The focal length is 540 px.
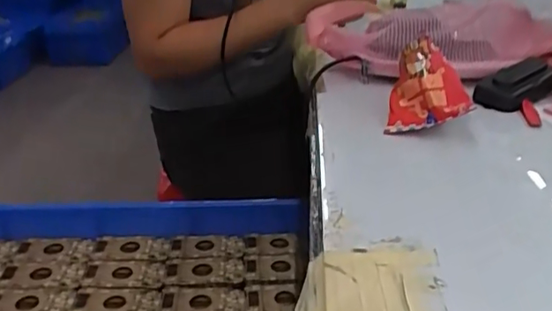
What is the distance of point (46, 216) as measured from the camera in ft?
2.298

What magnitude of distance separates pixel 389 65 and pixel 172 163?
592 mm

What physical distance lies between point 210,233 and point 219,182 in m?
0.454

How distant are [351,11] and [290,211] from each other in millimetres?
277

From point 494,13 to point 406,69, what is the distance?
19.9 centimetres

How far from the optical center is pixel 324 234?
1.260 ft

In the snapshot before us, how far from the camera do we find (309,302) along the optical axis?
33.6cm

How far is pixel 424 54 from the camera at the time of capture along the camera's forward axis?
0.567m

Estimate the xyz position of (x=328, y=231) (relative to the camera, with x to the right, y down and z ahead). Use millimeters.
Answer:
(38, 54, 390)

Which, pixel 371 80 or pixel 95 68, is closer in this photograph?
pixel 371 80

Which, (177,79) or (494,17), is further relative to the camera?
(177,79)

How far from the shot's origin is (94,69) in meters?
2.434

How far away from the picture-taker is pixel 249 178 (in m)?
1.184

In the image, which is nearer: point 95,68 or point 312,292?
point 312,292

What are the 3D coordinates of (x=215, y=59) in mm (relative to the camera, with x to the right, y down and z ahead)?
(-89, -141, 801)

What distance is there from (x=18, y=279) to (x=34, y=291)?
1.17 inches

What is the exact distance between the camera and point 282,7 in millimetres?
767

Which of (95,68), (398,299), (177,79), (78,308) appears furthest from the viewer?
(95,68)

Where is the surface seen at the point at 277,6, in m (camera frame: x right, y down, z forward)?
(0.002, -0.204, 0.748)

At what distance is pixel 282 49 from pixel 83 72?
1768 mm

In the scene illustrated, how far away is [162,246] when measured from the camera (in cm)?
71.5

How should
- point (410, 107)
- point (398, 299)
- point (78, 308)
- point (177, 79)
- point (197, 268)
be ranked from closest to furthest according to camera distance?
point (398, 299)
point (410, 107)
point (78, 308)
point (197, 268)
point (177, 79)

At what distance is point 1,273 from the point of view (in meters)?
0.660
